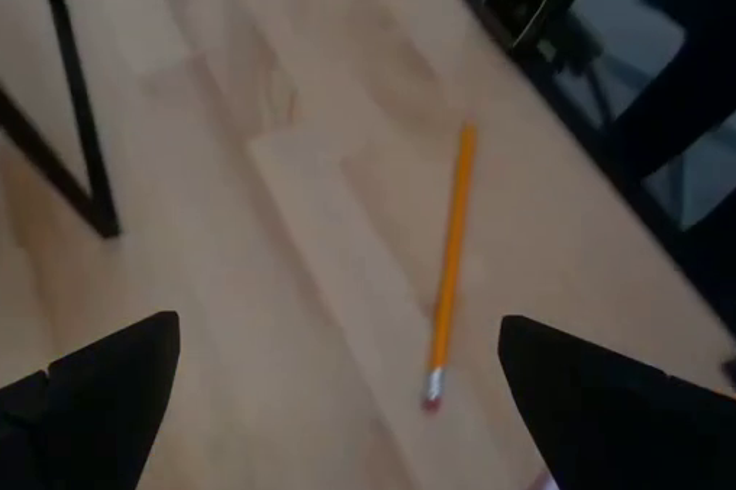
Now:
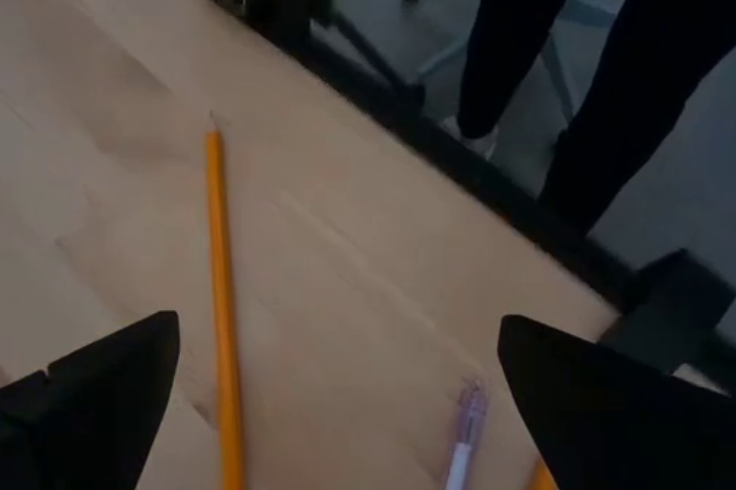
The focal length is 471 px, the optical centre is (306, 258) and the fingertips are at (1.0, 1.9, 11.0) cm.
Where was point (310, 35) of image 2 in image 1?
[553, 78]
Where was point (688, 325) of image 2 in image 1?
out of view
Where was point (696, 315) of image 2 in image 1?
out of view
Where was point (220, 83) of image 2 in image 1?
[479, 92]
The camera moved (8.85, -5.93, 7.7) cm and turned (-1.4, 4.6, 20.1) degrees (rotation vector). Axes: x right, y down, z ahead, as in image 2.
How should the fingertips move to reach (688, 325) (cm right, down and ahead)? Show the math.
Same point in image 1: out of view, so can't triangulate
Depth by eye ~ 18.6 cm
Right of the camera ~ 15.3 cm
Down from the camera ~ 2.7 cm
From the fingertips = (right, down, depth) - fingertips = (15.3, 2.7, 18.6) - (1.0, 1.9, 11.0) = (14.3, 0.8, 7.6) cm
Is that point where the fingertips would close? no
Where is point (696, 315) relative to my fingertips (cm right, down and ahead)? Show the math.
Same point in image 1: out of view, so can't triangulate
Depth by eye ~ 18.6 cm
Right of the camera ~ 15.6 cm
Down from the camera ~ 2.3 cm
From the fingertips = (right, down, depth) - fingertips = (15.6, 2.3, 18.6) - (1.0, 1.9, 11.0) = (14.6, 0.4, 7.6) cm
Is that point where the fingertips would close? no
